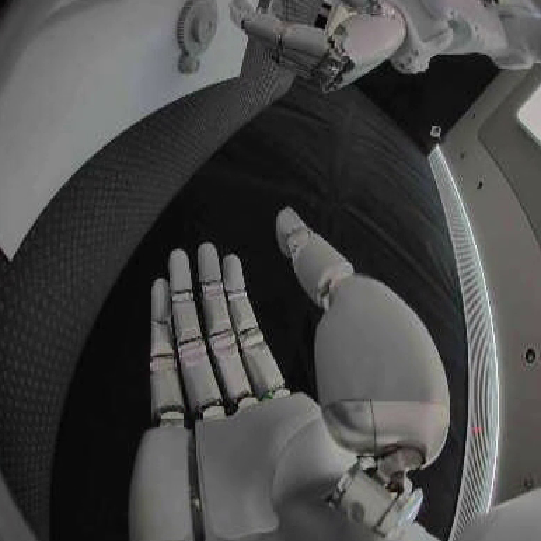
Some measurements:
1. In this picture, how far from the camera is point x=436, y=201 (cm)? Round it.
152 centimeters
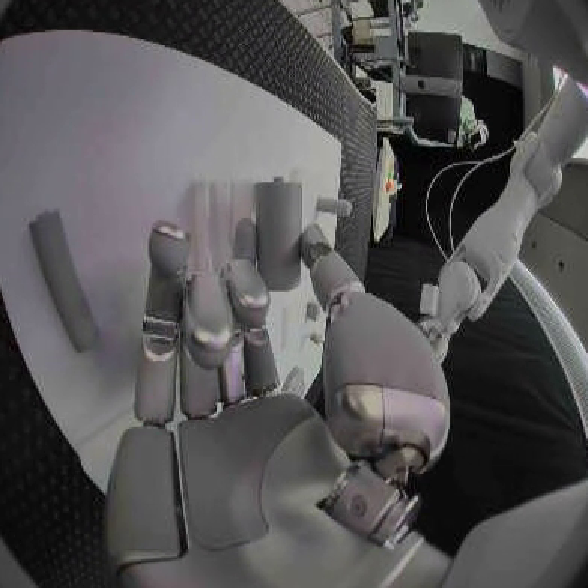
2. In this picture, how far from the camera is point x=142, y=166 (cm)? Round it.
8 centimeters
